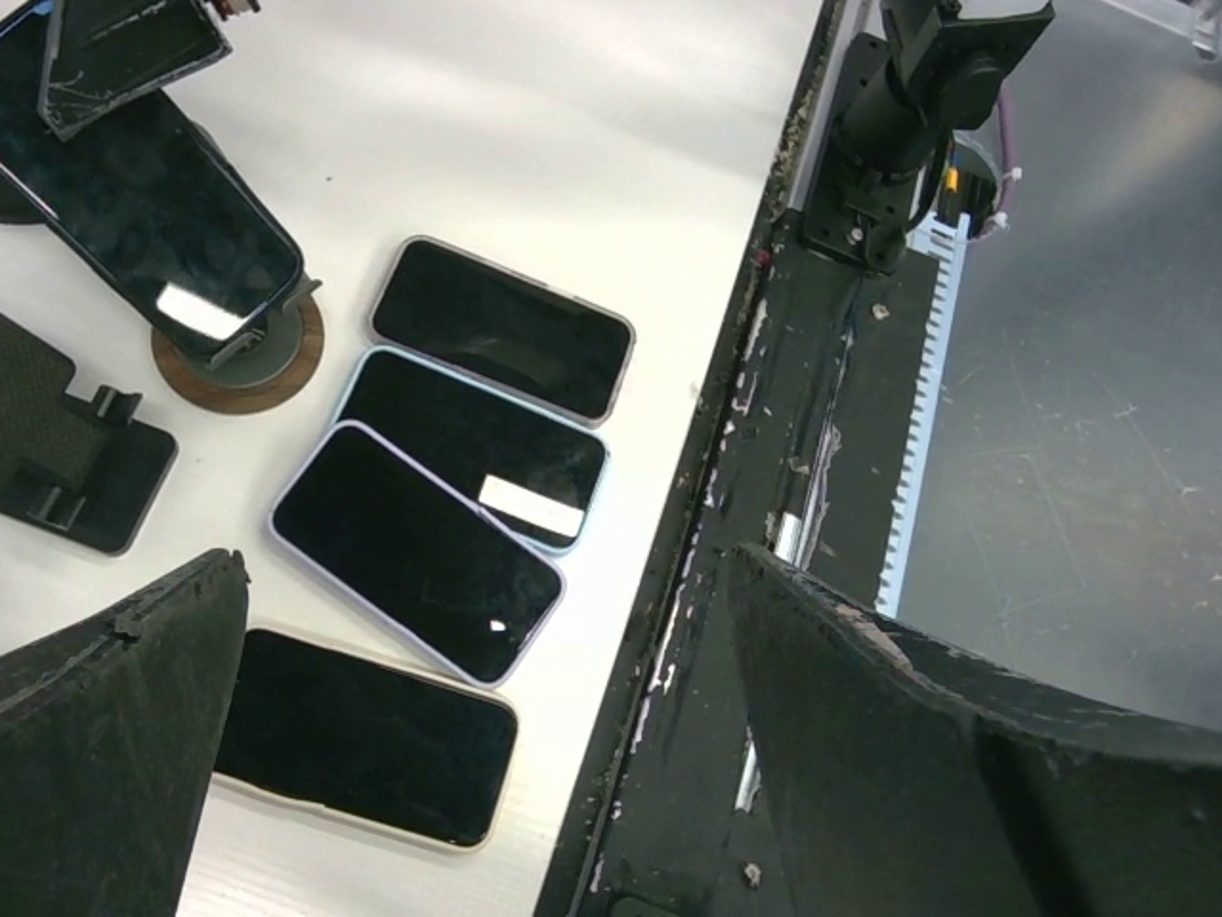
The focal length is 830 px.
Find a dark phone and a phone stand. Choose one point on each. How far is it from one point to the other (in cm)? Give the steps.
Dark phone: at (466, 314), depth ≈ 48.2 cm
Phone stand: at (39, 453), depth ≈ 36.0 cm
Difference in the image plane ≈ 20.1 cm
Depth difference = 48.2 - 36.0 = 12.2 cm
Total distance = √(difference in the image plane² + depth difference²) = √(20.1² + 12.2²) = 23.5 cm
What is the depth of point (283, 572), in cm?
42.8
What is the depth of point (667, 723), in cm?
43.5
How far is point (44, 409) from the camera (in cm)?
36.1
